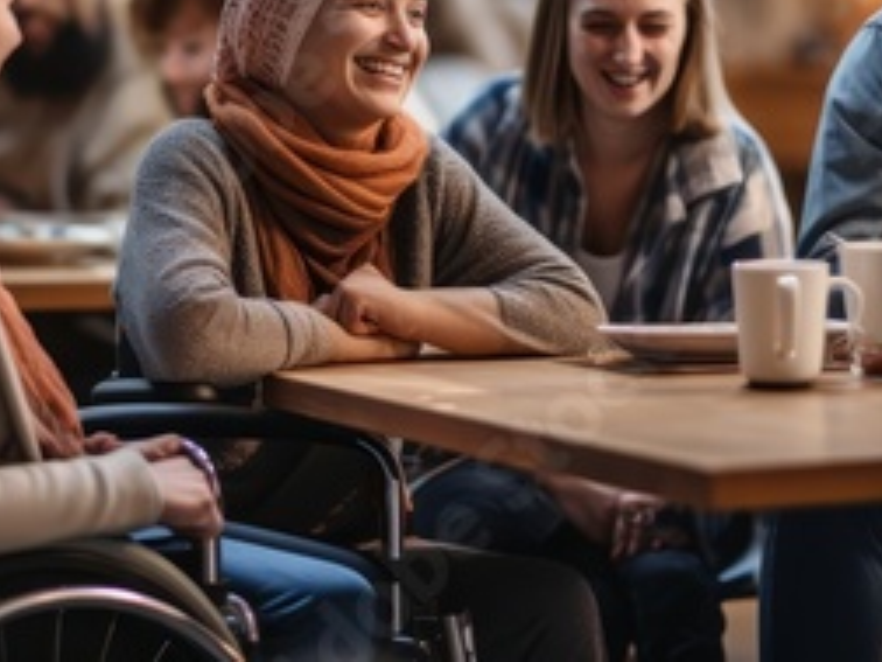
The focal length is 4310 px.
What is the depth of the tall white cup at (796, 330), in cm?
409.5
